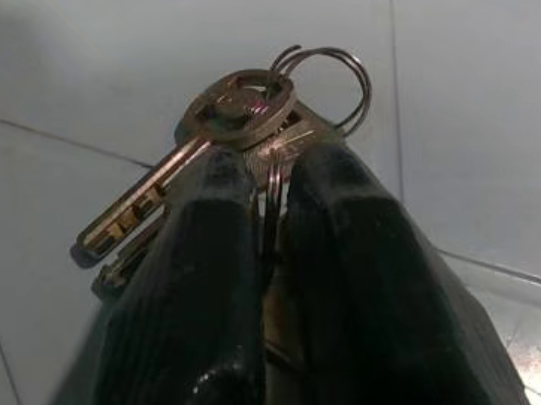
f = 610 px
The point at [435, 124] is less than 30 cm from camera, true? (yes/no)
Yes.
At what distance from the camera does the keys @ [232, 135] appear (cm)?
11.8 cm.
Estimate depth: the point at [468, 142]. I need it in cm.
12.9 cm.
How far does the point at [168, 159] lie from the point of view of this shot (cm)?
11.7 cm.
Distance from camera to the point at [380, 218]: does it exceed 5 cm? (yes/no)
Yes.
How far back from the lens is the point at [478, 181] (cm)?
12.3 cm.
